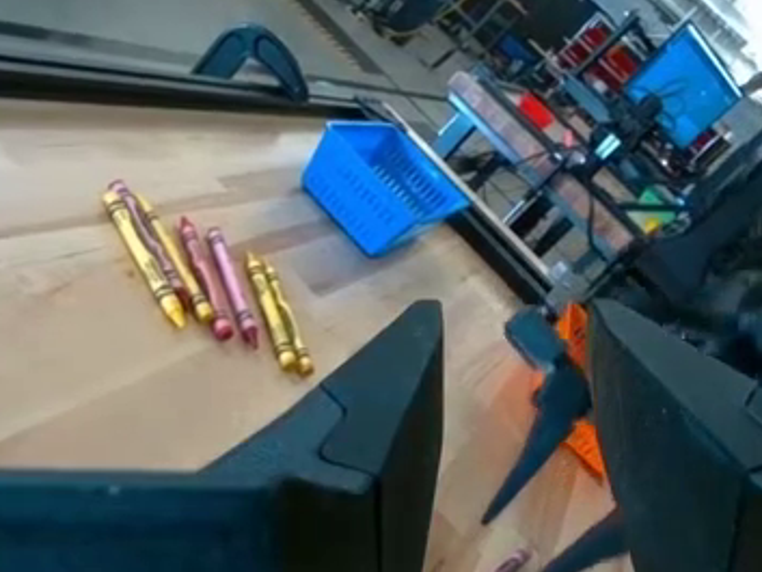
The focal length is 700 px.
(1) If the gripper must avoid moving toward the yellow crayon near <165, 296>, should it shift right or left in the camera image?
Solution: Right.
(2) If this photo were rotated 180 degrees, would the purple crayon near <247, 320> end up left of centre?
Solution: No.
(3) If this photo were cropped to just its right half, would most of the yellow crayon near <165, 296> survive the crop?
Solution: No.
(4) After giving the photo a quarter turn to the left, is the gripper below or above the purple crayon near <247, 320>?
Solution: Above.
